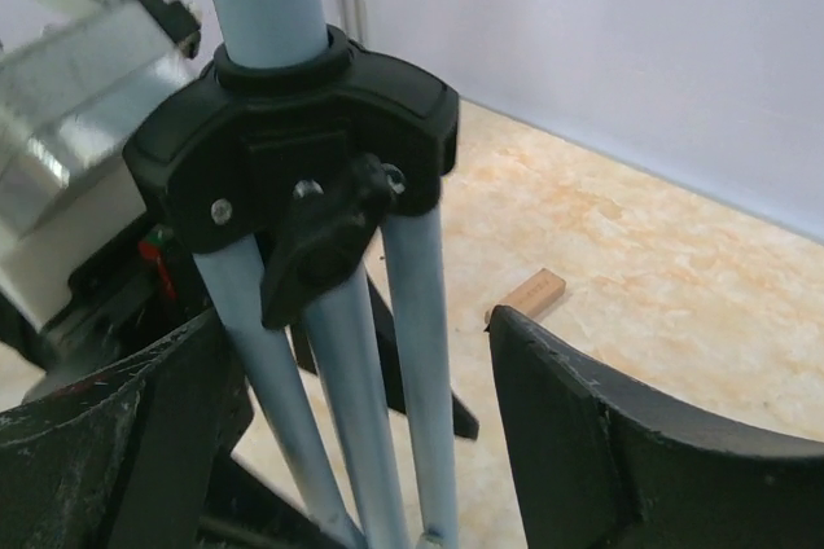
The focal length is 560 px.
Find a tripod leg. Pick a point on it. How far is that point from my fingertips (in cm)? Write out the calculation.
Where the fingertips would meet: pixel (361, 319), depth ≈ 14.9 cm
Tripod leg: pixel (411, 232), depth ≈ 11.8 cm
Ahead = object depth - fingertip depth = 11.8 - 14.9 = -3.1 cm
Right of the fingertips ≈ 1.1 cm
Down from the fingertips ≈ -2.2 cm
Total distance = √(ahead² + right² + down²) = √((-3.1)² + 1.1² + (-2.2)²) = 4.0 cm
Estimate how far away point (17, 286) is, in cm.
12.7
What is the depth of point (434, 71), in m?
0.816
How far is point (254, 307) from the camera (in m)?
0.122
